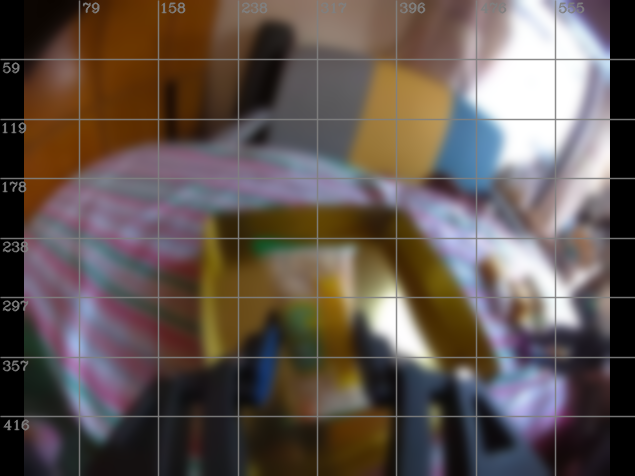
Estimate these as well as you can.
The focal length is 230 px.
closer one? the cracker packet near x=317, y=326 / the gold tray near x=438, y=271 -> the cracker packet
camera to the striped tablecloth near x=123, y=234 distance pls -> approximately 243 mm
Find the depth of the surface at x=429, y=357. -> approximately 224 mm
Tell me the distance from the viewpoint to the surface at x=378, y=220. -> approximately 328 mm
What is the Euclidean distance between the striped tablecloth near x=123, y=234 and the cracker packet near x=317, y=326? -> approximately 326 mm
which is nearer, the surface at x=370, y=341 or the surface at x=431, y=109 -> the surface at x=370, y=341
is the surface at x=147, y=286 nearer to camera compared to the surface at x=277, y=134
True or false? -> true
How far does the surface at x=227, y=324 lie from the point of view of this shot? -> approximately 208 mm
